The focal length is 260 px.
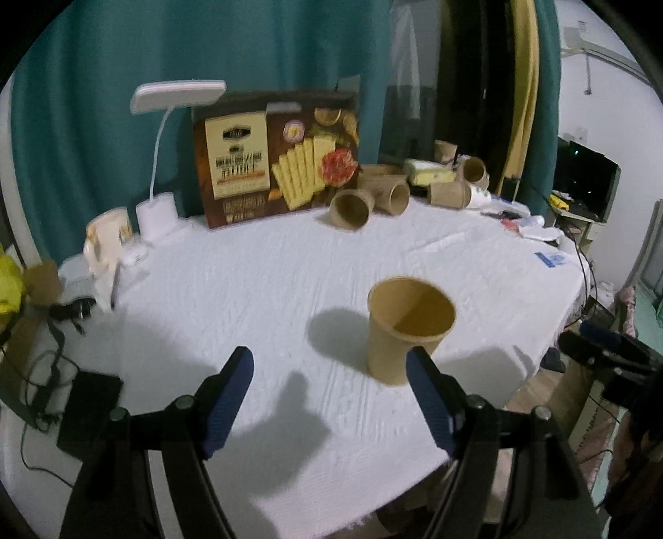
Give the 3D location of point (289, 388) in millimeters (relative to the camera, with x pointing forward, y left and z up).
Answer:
(213, 35, -94)

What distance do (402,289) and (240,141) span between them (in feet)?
1.251

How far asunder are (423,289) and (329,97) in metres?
0.420

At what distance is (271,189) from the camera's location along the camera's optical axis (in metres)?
0.468

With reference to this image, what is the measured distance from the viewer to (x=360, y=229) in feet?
1.498

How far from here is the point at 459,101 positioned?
912mm

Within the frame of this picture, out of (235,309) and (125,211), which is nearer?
(235,309)

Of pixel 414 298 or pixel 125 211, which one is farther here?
pixel 125 211

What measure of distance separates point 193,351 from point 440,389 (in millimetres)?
243

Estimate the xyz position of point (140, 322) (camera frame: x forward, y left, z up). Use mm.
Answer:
(258, 239, -50)

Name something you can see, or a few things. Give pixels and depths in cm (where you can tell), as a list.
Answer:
- tan paper cup (404,331)
- black box (89,410)
- brown cracker box (273,157): 43.0 cm
- white desk lamp (159,207): 40.5 cm
- white tablecloth (248,299): 30.4 cm

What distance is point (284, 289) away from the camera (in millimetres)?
322

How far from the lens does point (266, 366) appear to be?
0.230 meters

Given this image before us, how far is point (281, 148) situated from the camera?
42.6cm

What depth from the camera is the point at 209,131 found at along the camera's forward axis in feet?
1.155

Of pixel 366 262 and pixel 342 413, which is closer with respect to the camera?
pixel 342 413

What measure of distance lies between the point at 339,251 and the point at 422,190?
36.3cm

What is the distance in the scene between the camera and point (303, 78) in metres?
0.464
